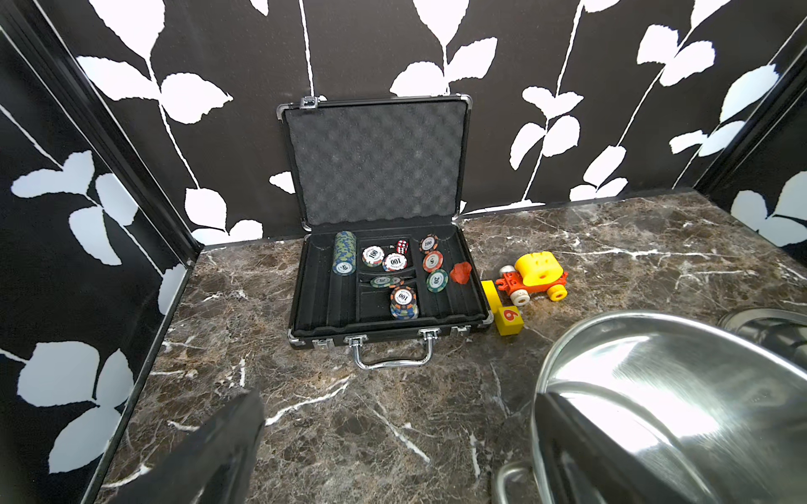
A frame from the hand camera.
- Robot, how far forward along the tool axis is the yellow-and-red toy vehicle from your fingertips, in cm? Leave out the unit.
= 30.7
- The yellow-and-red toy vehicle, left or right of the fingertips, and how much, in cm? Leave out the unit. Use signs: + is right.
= 21.6
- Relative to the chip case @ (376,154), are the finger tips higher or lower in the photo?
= lower
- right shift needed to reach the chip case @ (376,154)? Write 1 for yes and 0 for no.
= 0
